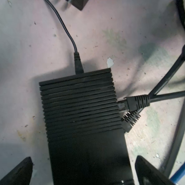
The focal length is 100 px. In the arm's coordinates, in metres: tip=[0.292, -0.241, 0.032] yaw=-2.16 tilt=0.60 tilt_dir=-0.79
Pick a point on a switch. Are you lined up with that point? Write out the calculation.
Switch: pixel (79, 103)
Spot straight below the gripper: (82, 161)
Gap right in the picture ≈ -0.004 m
Gap up in the picture ≈ 0.047 m
Picture right, in the arm's axes = (cos(yaw), sin(yaw)) = (cos(-2.16), sin(-2.16)) = (-0.556, -0.831)
Picture up, in the arm's axes = (-sin(yaw), cos(yaw)) = (0.831, -0.556)
Move = gap right × picture right + gap up × picture up = -0.004 × (-0.556, -0.831) + 0.047 × (0.831, -0.556) = (0.041, -0.023) m
Target = tip + move = (0.292, -0.241) + (0.041, -0.023) = (0.333, -0.264) m
Distance to move = √(0.041² + (-0.023)²) = 0.047 m
Lined up (within 0.02 m)? 0.047 ≥ 0.02, so no
